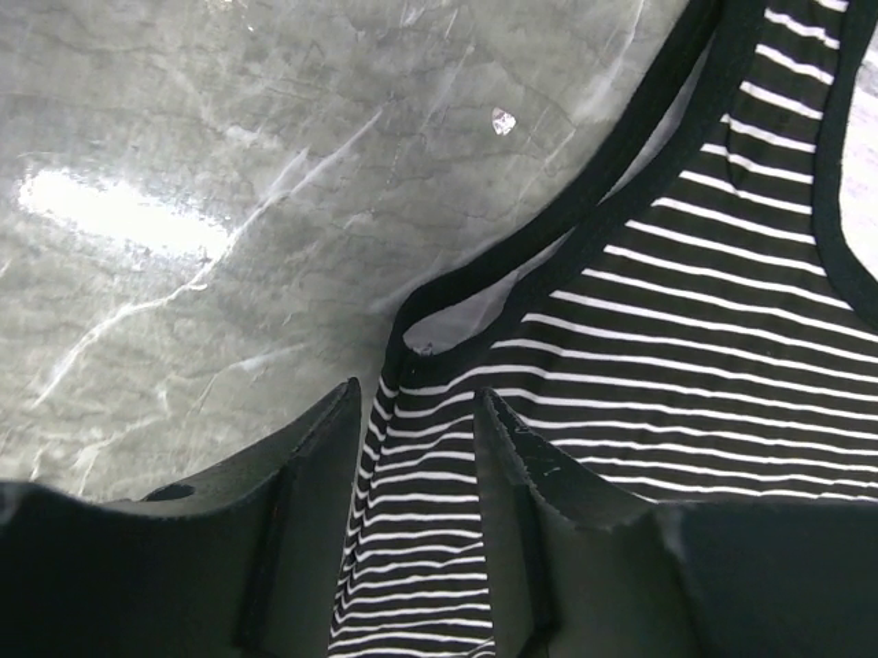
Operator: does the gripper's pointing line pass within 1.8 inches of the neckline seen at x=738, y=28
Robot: no
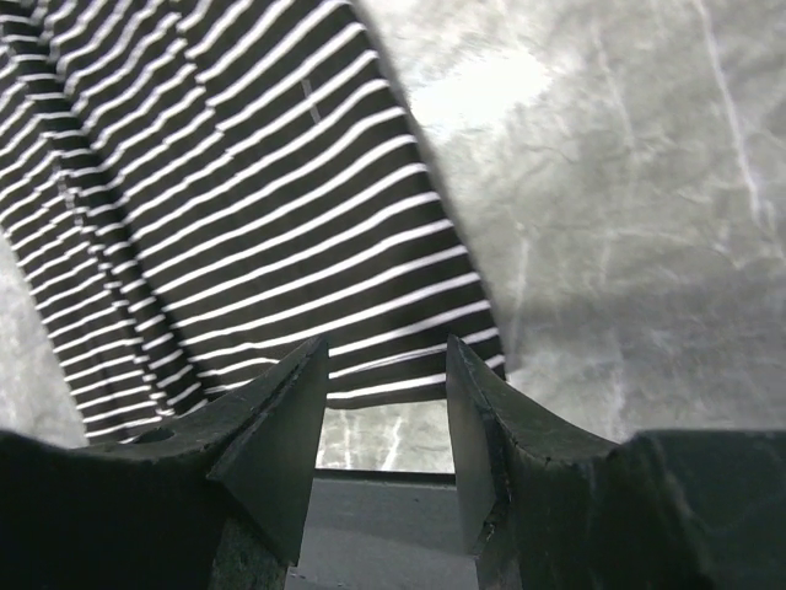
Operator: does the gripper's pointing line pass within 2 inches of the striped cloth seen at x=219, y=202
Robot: no
